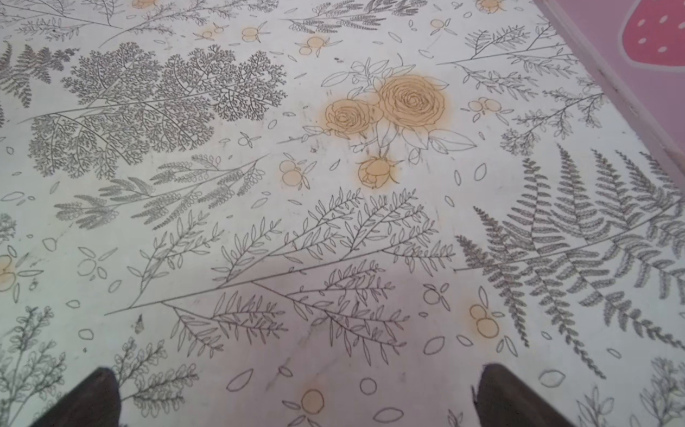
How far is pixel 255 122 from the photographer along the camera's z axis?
0.21 metres

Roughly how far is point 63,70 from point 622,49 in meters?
0.40

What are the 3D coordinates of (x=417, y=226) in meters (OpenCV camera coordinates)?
(0.036, 0.005, 0.191)

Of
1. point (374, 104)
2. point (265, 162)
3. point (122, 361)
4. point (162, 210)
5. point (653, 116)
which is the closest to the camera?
point (122, 361)

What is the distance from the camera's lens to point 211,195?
7.33 inches

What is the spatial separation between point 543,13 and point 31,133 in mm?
371

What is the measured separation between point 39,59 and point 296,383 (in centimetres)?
25.8

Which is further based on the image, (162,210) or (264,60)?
(264,60)

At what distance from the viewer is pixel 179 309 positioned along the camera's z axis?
0.16 m

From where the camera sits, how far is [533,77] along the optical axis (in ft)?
0.83

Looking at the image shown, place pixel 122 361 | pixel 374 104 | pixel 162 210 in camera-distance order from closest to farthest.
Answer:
pixel 122 361, pixel 162 210, pixel 374 104

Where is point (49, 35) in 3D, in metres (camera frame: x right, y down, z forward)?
(-0.213, -0.120, 0.230)

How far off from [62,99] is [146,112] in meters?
0.06

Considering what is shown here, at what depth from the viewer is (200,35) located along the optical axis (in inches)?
9.61

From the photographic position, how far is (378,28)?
26.5cm

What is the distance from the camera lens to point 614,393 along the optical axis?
0.17 m

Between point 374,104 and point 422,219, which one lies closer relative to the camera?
point 422,219

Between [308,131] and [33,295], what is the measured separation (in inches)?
6.17

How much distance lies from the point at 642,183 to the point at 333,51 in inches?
7.56

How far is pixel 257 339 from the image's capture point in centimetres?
15.8

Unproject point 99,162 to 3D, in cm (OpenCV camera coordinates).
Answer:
(-13.7, -2.7, 18.8)

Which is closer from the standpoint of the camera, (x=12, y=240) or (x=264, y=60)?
(x=12, y=240)

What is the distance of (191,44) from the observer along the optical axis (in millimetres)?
239
